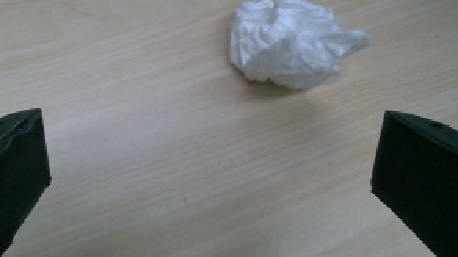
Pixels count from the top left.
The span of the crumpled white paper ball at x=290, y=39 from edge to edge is 5.0 centimeters.
